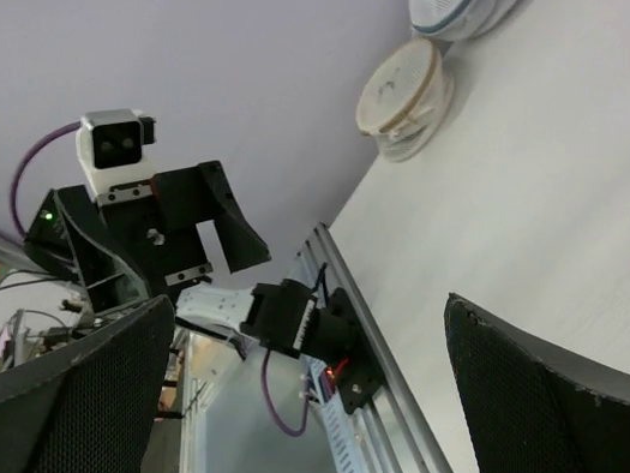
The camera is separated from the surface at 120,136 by 383 millimeters.
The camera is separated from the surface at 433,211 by 602 millimeters.
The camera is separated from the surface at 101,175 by 384 millimeters.
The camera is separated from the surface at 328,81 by 790 millimeters.
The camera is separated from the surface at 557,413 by 82 millimeters.
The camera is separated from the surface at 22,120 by 720 millimeters.
